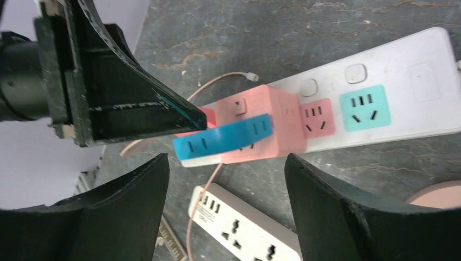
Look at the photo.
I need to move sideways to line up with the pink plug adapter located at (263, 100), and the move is 2.9 cm right.
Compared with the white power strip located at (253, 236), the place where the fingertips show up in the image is higher.
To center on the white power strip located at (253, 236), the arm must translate right.
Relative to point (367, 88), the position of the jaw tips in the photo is lower.
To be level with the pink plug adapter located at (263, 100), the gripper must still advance 5.8 cm.
